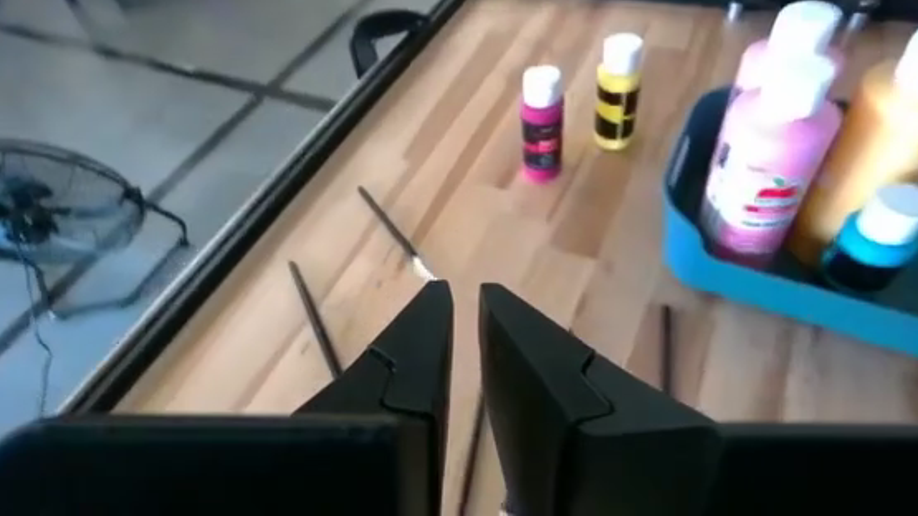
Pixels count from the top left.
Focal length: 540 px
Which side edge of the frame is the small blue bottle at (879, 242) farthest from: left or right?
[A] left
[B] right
[A] left
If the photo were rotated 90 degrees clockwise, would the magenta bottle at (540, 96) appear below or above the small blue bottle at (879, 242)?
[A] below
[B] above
[B] above
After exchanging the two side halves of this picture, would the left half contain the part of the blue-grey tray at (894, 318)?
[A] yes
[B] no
[A] yes
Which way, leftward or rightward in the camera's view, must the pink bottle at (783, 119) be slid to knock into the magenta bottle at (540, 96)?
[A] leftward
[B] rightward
[A] leftward
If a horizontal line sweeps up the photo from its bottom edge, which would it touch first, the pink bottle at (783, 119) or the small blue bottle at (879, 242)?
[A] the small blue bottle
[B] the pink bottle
[A] the small blue bottle
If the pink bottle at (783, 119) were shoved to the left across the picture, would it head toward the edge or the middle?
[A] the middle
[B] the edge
[A] the middle
